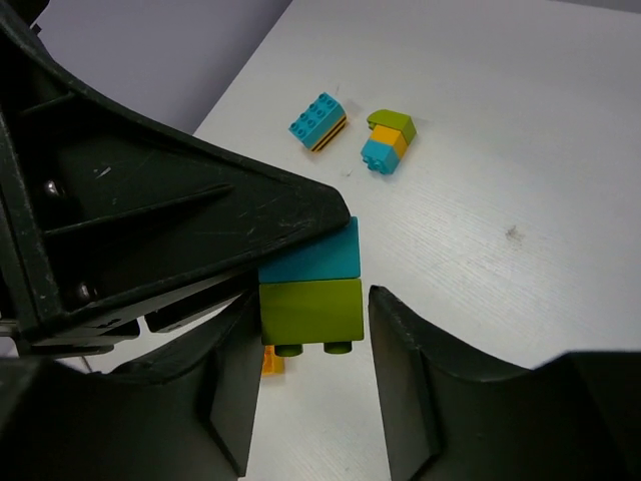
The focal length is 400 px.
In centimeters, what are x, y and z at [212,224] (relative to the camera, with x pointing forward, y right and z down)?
(11.2, -3.0, -0.4)

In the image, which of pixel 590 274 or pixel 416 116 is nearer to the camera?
pixel 590 274

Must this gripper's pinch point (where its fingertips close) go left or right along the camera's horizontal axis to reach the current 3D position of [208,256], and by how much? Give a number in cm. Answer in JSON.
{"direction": "left", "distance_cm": 3.0}

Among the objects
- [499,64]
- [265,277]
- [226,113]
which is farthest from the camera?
[226,113]

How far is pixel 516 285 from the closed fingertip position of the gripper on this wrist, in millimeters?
269

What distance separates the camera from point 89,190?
0.110 meters

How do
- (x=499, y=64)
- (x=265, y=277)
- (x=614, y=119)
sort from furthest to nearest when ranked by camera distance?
(x=499, y=64), (x=614, y=119), (x=265, y=277)

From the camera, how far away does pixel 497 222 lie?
0.375 metres

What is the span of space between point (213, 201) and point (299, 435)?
34.0 cm

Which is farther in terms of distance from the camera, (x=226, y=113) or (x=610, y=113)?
(x=226, y=113)

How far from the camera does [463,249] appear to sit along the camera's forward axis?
38.0 cm

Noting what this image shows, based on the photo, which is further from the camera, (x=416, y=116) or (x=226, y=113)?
(x=226, y=113)

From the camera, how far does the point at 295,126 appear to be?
47.3 centimetres

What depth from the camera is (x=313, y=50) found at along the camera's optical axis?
565 mm

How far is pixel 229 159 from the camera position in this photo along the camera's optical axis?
11.5 cm

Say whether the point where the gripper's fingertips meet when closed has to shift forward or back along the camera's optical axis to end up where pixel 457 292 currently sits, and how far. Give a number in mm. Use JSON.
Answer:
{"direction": "forward", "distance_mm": 220}

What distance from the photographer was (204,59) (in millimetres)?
609

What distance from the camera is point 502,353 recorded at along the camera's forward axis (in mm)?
336

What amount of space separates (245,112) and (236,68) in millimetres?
112

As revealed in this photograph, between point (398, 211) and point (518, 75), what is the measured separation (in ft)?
0.636

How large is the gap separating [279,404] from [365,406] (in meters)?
0.092

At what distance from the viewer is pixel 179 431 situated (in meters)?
0.062

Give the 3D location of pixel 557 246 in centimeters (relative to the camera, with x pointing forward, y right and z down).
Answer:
(34.6, 21.2, 0.6)

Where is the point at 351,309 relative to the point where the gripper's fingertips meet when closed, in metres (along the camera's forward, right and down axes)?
(-0.027, 0.010, 0.001)

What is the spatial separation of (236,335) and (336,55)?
524 millimetres

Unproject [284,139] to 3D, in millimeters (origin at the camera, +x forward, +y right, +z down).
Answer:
(530, -43, -133)

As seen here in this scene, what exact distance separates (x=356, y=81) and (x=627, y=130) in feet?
0.980
